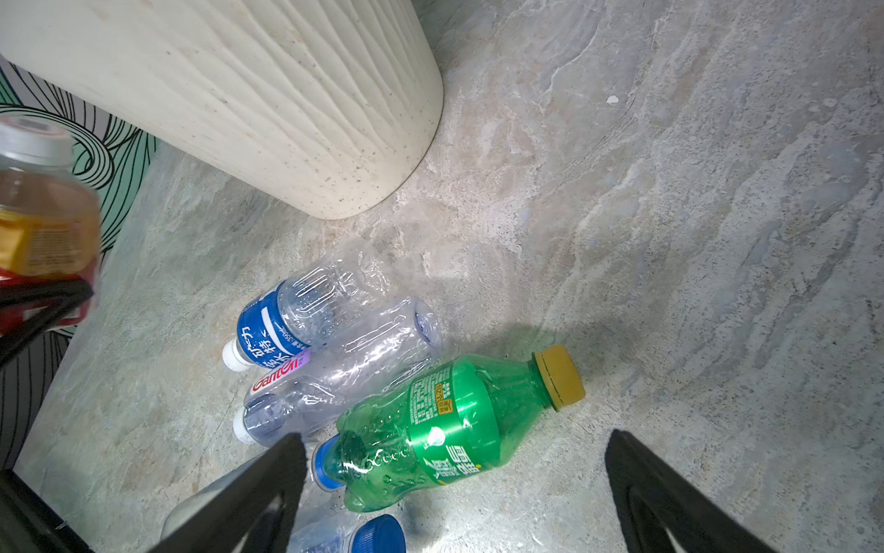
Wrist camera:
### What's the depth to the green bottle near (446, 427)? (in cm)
16.4 cm.

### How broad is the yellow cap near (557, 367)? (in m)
0.018 m.

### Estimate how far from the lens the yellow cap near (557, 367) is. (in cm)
16.7 cm.

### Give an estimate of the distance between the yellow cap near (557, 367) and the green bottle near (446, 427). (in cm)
6.6 cm.

